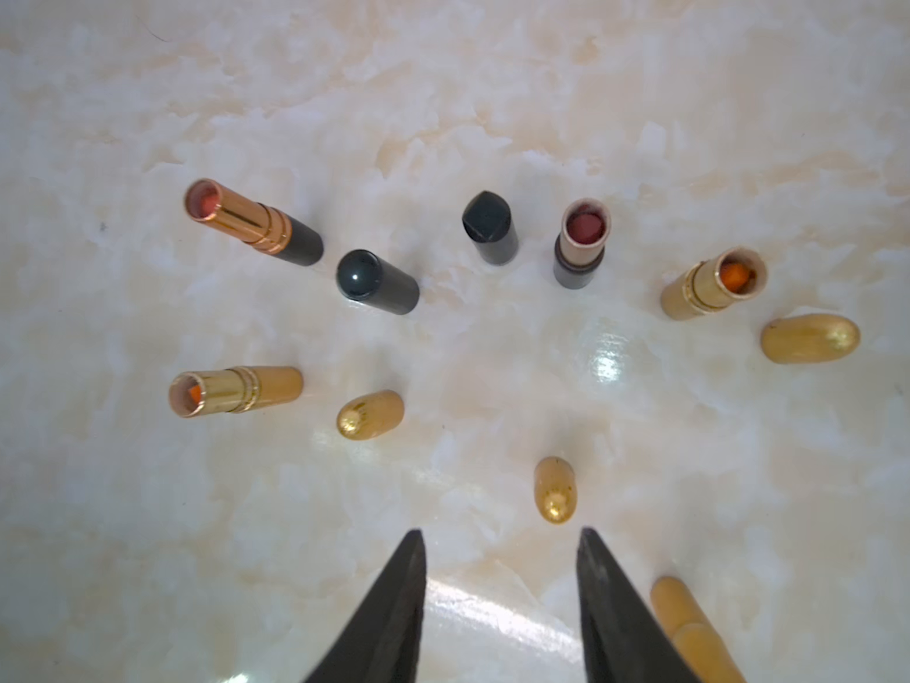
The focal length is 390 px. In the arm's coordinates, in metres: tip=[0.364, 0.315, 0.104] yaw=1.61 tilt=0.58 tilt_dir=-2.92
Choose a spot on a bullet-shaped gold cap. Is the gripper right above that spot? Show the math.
Bullet-shaped gold cap: at (371, 413)
Going straight down, the gripper lands at: (524, 474)
Offset right in the image: about -0.065 m
Offset up in the image: about 0.027 m
Image right, in the arm's axes = (cos(yaw), sin(yaw)) = (cos(1.61), sin(1.61)) = (-0.039, 0.999)
Image up, in the arm's axes = (-sin(yaw), cos(yaw)) = (-0.999, -0.039)
Move = offset right * image right + offset up * image up = -0.065 * (-0.039, 0.999) + 0.027 * (-0.999, -0.039) = (-0.024, -0.066) m
Goal = tip + move = (0.364, 0.315) + (-0.024, -0.066) = (0.340, 0.249) m
Distance to move = sqrt((-0.024)^2 + (-0.066)^2) = 0.070 m
Lined up (within 0.02 m)? 0.070 >= 0.02, so no
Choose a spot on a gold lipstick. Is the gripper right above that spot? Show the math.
Gold lipstick: at (243, 388)
Going straight down, the gripper lands at: (524, 474)
Offset right in the image: about -0.118 m
Offset up in the image: about 0.037 m
Image right, in the arm's axes = (cos(yaw), sin(yaw)) = (cos(1.61), sin(1.61)) = (-0.039, 0.999)
Image up, in the arm's axes = (-sin(yaw), cos(yaw)) = (-0.999, -0.039)
Move = offset right * image right + offset up * image up = -0.118 * (-0.039, 0.999) + 0.037 * (-0.999, -0.039) = (-0.032, -0.119) m
Goal = tip + move = (0.364, 0.315) + (-0.032, -0.119) = (0.332, 0.196) m
Distance to move = sqrt((-0.032)^2 + (-0.119)^2) = 0.123 m
Lined up (within 0.02 m)? 0.123 >= 0.02, so no
